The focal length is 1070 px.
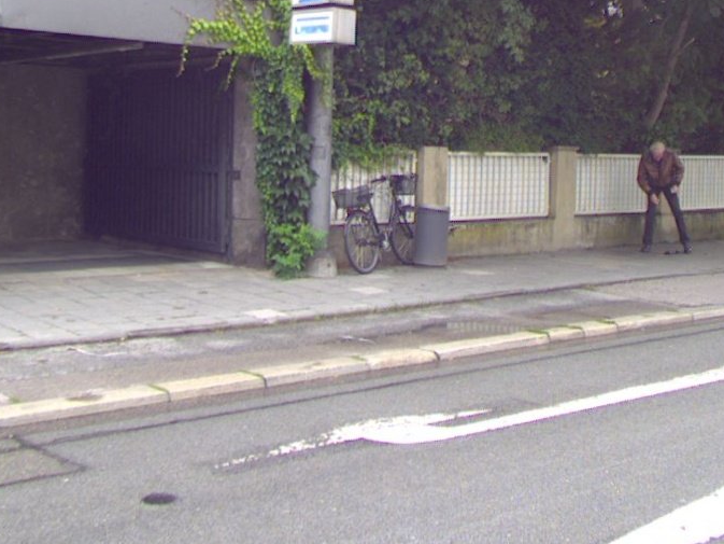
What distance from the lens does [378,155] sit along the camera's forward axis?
13.4 m

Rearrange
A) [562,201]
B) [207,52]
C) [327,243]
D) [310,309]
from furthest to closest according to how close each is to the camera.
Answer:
[562,201], [207,52], [327,243], [310,309]

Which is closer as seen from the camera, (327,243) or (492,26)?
(327,243)

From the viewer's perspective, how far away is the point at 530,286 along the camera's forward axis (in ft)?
39.3

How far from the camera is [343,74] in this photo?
12.8m

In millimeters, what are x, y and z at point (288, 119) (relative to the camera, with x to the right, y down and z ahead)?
(-828, -1668, 11999)

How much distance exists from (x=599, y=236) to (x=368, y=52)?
18.0 feet

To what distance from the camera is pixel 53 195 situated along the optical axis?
1506 centimetres

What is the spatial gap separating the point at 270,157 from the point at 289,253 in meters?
1.05

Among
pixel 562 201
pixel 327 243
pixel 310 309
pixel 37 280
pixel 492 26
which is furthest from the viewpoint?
pixel 562 201

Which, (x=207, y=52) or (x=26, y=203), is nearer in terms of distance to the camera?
(x=207, y=52)

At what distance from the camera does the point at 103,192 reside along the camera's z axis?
1470 centimetres

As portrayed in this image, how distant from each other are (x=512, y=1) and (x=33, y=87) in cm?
701

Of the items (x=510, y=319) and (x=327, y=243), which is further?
(x=327, y=243)

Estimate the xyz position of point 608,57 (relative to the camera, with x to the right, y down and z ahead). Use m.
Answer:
(3.69, -3.09, 15.86)

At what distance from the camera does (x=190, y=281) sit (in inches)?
438

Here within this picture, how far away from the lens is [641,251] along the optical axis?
15859 millimetres

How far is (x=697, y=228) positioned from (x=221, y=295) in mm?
10536

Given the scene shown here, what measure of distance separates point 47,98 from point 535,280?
732 cm

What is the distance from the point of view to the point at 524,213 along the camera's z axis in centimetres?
1543

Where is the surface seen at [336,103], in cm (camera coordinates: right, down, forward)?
(-31, -193, 1268)

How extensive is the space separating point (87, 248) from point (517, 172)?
6.07 meters

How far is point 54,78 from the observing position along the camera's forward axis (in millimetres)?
14860
